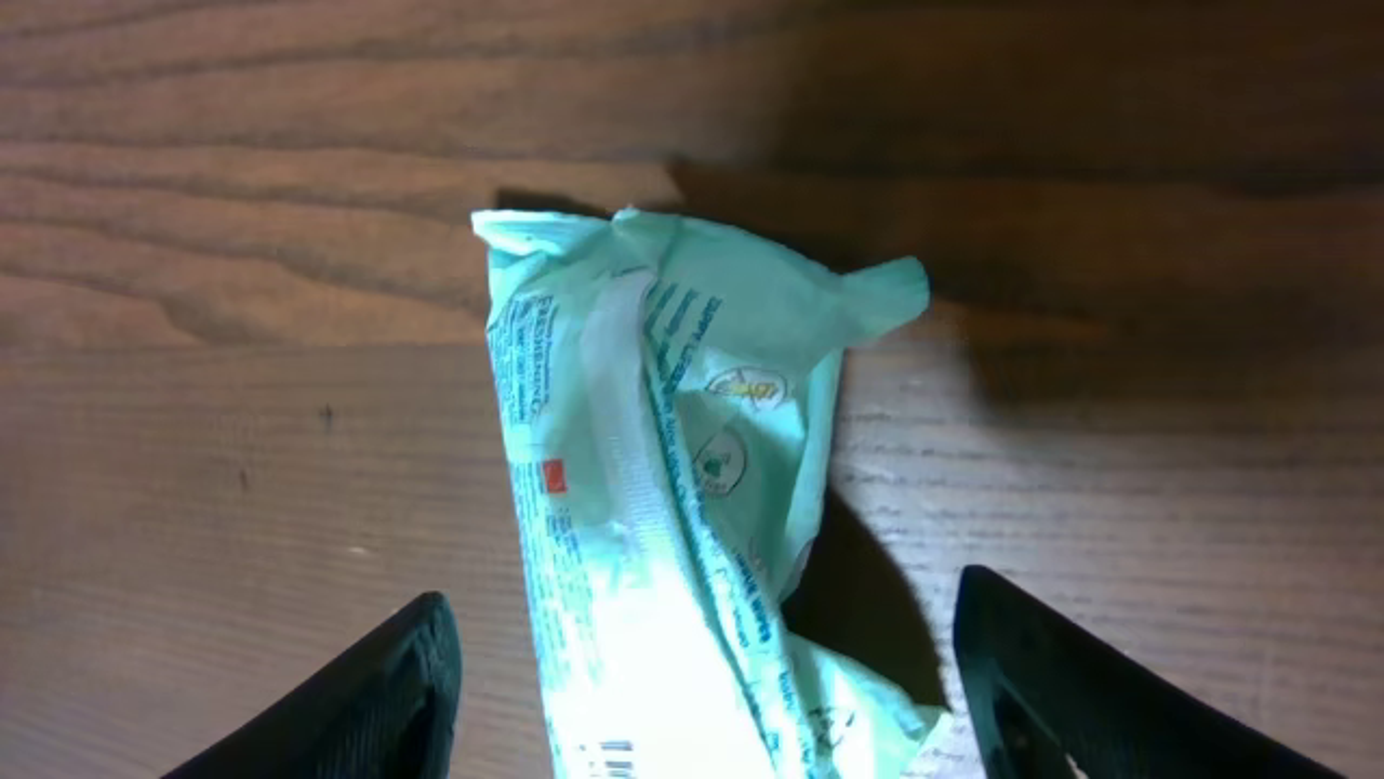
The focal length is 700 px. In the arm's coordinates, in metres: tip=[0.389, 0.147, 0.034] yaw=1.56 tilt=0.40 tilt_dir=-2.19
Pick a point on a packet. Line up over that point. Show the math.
Packet: pixel (658, 520)
Where the gripper would land: (696, 624)
Error right in the image ≈ -0.005 m
Error up in the image ≈ 0.015 m
Image right, in the arm's axes = (cos(yaw), sin(yaw)) = (cos(1.56), sin(1.56)) = (0.011, 1.000)
Image up, in the arm's axes = (-sin(yaw), cos(yaw)) = (-1.000, 0.011)
Move = error right · image right + error up · image up = -0.005 · (0.011, 1.000) + 0.015 · (-1.000, 0.011) = (-0.015, -0.005) m
New position = tip + move = (0.389, 0.147) + (-0.015, -0.005) = (0.374, 0.142) m
Distance to move = √((-0.015)² + (-0.005)²) = 0.016 m
Lined up to begin with (within 0.02 m)? 0.016 < 0.02, so yes
